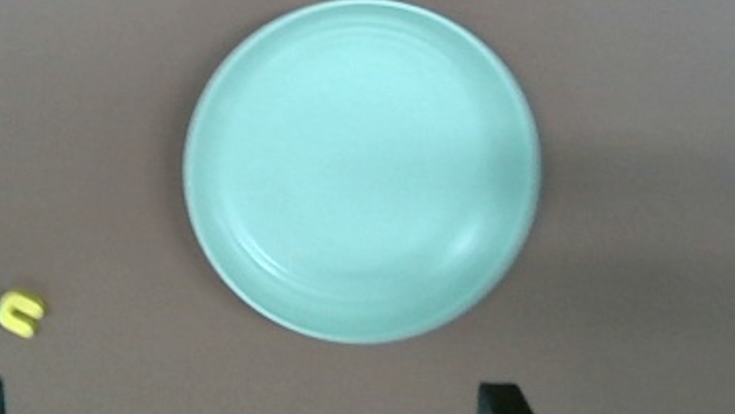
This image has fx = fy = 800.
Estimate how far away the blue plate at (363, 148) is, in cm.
45.5
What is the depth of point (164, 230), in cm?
48.5
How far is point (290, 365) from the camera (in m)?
0.50
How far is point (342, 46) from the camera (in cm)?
46.2
